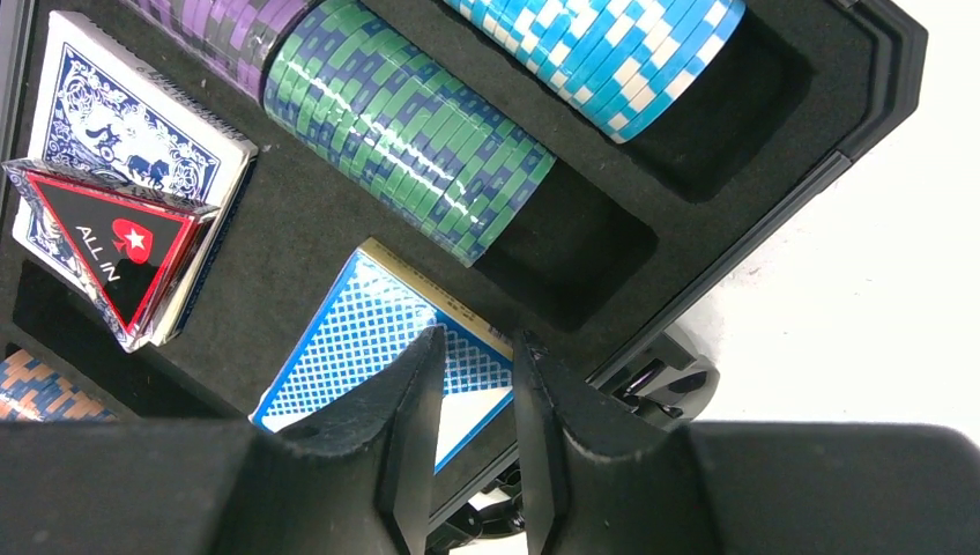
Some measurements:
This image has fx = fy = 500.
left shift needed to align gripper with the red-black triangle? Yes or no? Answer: Yes
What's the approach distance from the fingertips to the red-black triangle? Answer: 2.7 cm
